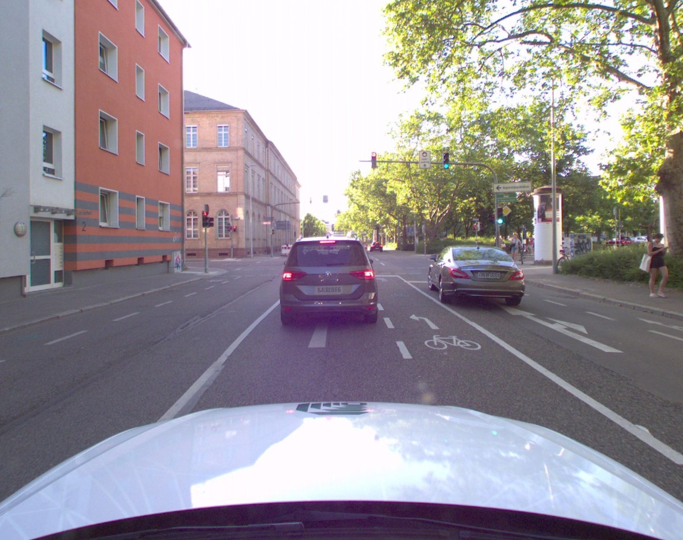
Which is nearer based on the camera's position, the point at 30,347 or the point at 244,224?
the point at 30,347

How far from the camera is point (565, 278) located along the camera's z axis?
15994 mm

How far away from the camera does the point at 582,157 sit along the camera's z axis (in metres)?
43.3

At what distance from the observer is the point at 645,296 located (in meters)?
11.4

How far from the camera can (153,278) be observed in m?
17.8

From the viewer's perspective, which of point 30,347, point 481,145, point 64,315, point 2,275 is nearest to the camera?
point 30,347

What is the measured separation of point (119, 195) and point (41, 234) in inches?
155

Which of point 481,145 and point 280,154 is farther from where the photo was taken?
point 280,154

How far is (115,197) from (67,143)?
10.4 ft

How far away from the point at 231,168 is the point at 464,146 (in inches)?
886

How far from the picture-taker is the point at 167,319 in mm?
8821

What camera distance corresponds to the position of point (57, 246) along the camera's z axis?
43.5 feet

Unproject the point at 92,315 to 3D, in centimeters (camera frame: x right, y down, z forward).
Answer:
(-556, 97, 953)

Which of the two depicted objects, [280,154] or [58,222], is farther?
[280,154]

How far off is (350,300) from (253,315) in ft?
8.52

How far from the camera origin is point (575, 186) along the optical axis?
42141 mm

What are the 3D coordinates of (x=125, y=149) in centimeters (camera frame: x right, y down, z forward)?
(-860, -471, 1650)

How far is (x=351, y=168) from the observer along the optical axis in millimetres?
65958

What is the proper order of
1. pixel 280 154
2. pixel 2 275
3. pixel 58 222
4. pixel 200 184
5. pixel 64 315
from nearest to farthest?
pixel 64 315, pixel 2 275, pixel 58 222, pixel 200 184, pixel 280 154

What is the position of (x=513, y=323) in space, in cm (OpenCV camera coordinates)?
(311, 94, 810)

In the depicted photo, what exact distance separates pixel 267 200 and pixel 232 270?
1148 inches

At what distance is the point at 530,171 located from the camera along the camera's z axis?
4202 centimetres

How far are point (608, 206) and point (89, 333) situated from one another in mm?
53598
